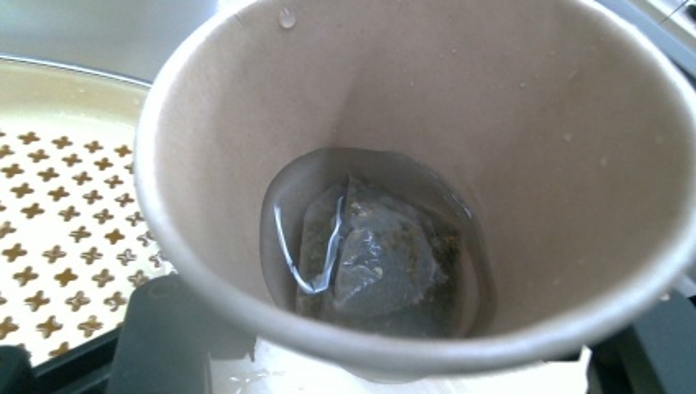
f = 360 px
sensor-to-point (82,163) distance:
0.167 m.
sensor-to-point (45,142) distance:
0.166 m.
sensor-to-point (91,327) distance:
0.135 m.
